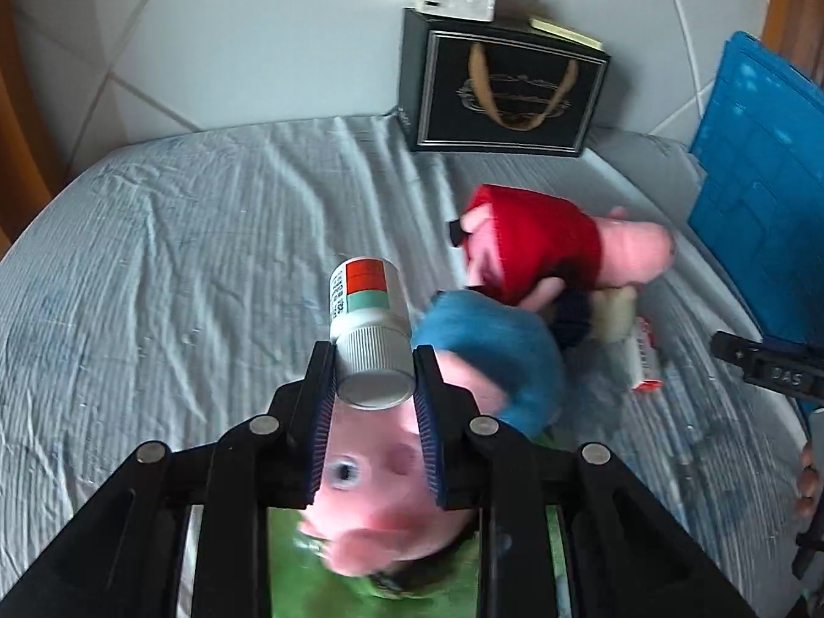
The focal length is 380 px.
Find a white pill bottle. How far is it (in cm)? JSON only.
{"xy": [369, 315], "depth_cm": 10.9}
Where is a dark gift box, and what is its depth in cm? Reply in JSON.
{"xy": [478, 85], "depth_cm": 39.2}
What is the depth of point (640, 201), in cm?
42.2
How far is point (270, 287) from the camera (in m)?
0.319
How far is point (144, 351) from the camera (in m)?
0.266
